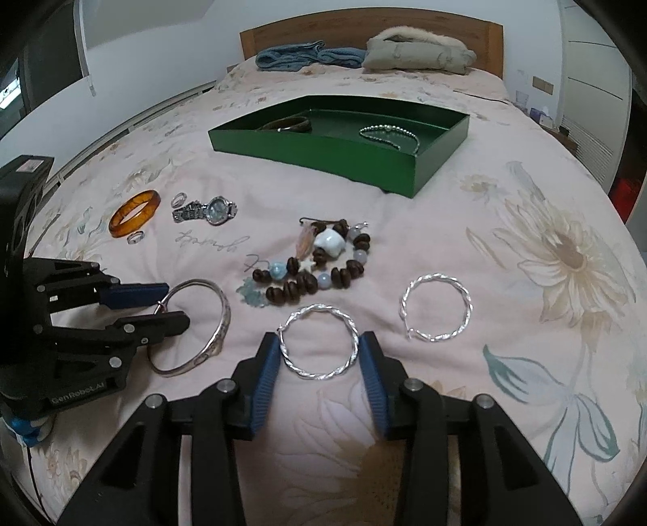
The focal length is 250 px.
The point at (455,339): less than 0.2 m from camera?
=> yes
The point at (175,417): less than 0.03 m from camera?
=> no
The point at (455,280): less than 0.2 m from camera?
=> yes
